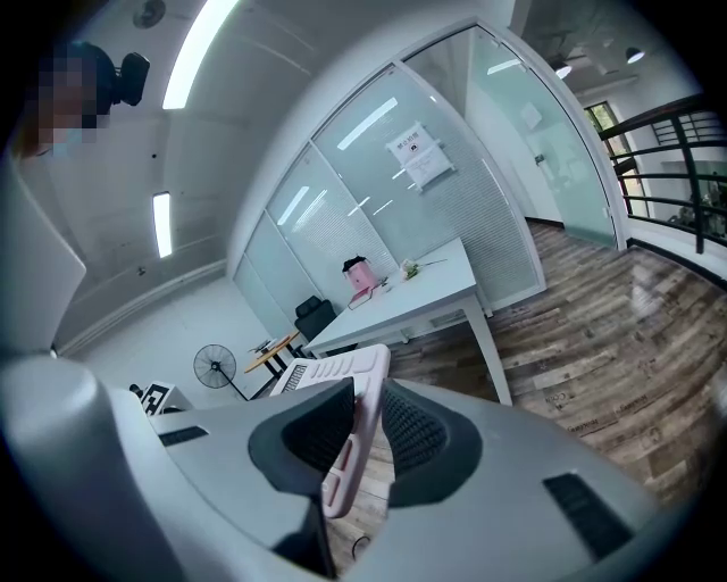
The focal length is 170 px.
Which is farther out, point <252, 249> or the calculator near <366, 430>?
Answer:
Looks like point <252, 249>.
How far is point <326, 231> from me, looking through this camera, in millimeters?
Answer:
It's 1847 millimeters away.
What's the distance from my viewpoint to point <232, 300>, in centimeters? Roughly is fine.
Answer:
Maybe 337 centimeters.
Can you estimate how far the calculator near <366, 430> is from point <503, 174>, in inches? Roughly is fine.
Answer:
About 67 inches.
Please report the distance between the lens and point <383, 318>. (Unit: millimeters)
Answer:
It's roughly 709 millimeters from the lens.
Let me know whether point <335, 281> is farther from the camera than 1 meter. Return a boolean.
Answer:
True
